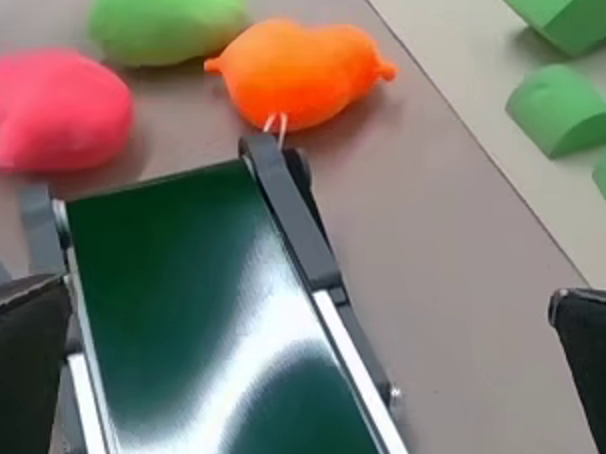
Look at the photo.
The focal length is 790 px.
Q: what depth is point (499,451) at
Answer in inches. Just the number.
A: 11.7
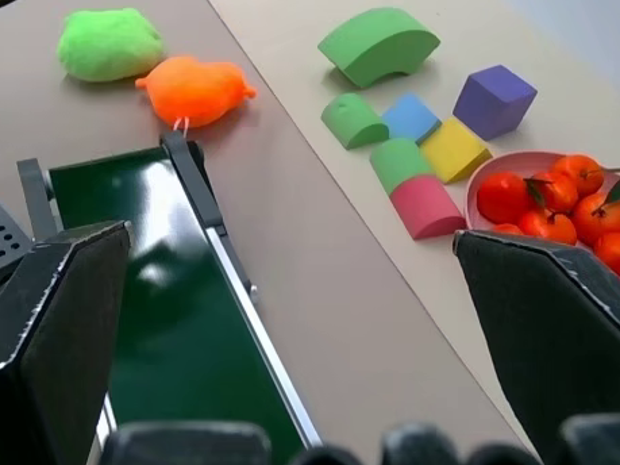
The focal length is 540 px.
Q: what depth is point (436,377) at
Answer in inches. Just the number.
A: 13.5
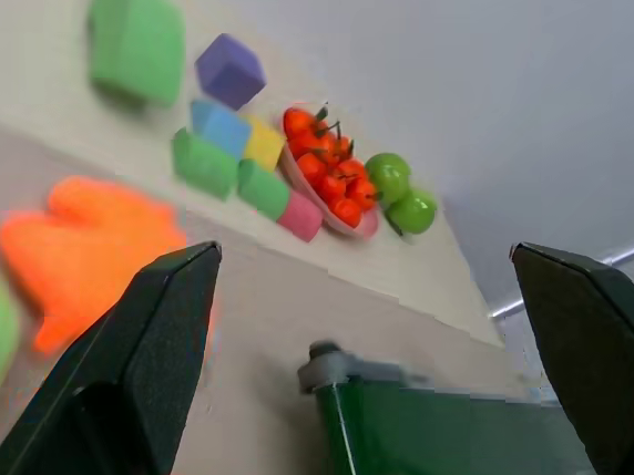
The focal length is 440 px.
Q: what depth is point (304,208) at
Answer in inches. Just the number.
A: 16.7
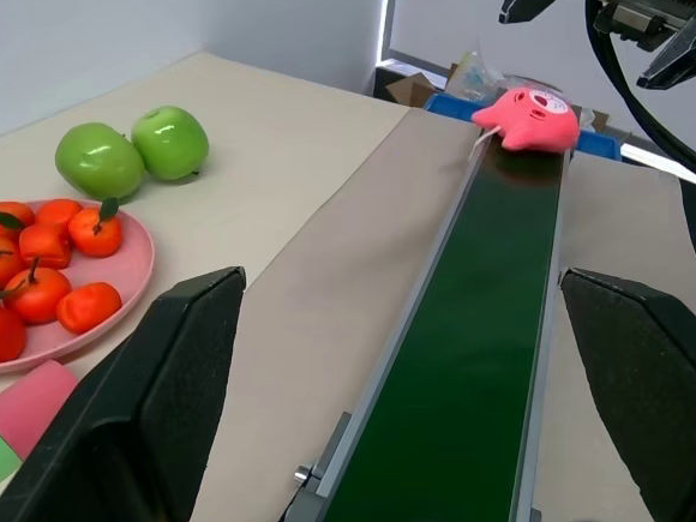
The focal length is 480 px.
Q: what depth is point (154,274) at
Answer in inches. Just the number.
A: 15.6
